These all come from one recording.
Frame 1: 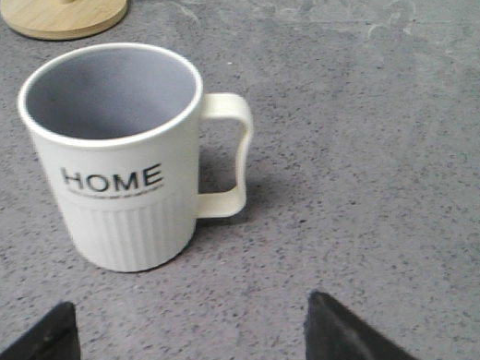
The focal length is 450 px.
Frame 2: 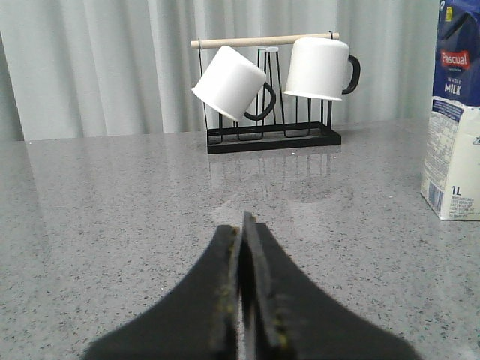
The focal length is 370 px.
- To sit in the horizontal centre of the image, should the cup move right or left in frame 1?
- right
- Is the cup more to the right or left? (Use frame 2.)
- right
